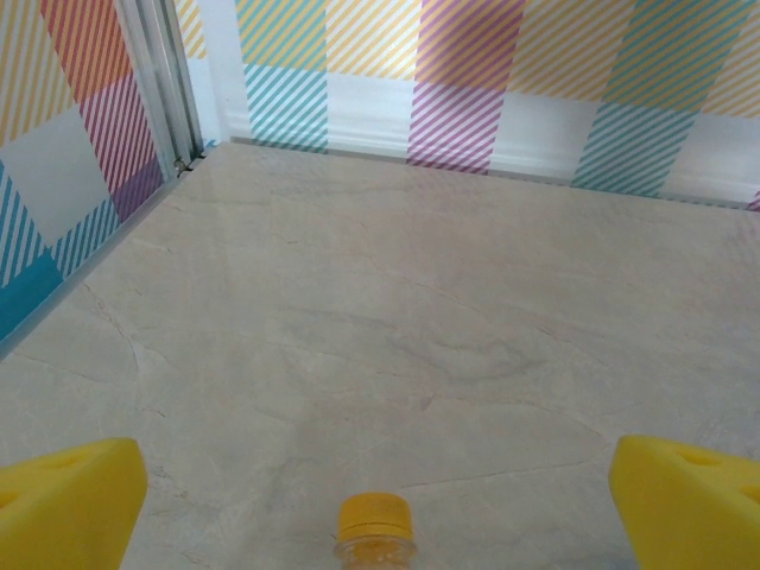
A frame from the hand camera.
In which vertical direction within the image would the gripper move away from the yellow cap at [368, 513]? Return JSON. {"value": "up"}
Straight-line distance from the fingertips of the gripper to the bottle: greater than 2 in? Return JSON. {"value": true}
Is it true that advancing the gripper 4.6 in would make its fingertips overshoot the yellow cap at [368, 513]? Return JSON. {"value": true}
